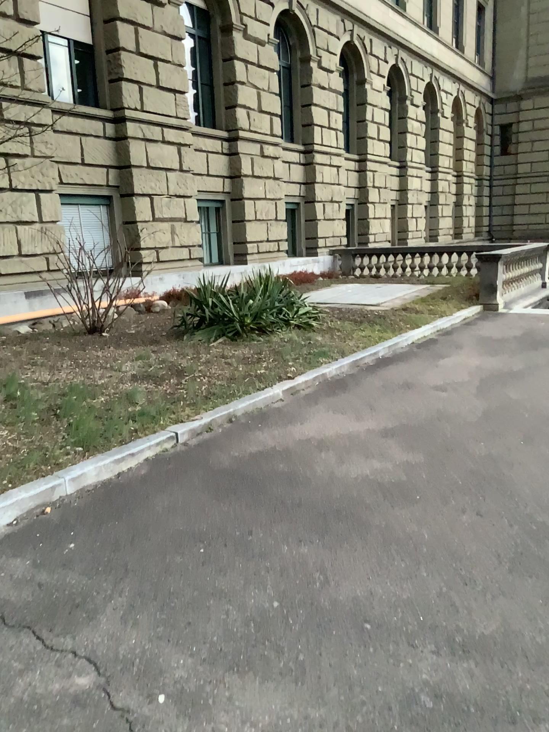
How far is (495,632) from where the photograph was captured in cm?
238

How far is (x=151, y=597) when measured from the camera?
8.59 ft

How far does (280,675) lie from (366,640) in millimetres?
376

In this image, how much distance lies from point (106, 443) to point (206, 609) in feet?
6.62

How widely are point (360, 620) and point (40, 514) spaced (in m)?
1.92

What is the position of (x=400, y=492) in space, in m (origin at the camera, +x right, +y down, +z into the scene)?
(0.75, 0.80, 3.62)

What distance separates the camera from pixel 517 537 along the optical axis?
10.1ft

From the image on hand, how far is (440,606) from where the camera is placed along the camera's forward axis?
8.32ft

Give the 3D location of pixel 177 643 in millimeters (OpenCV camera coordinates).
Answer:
(-367, 1091, 2326)

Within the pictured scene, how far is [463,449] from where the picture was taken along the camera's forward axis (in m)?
4.25

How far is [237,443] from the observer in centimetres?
446

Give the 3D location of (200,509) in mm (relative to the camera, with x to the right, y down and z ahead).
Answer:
(-413, 853, 3439)

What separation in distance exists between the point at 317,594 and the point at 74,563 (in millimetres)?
1167

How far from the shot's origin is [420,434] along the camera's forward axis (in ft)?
14.9

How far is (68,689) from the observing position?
6.91ft

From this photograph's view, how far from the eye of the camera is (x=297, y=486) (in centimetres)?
372

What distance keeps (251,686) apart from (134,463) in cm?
221
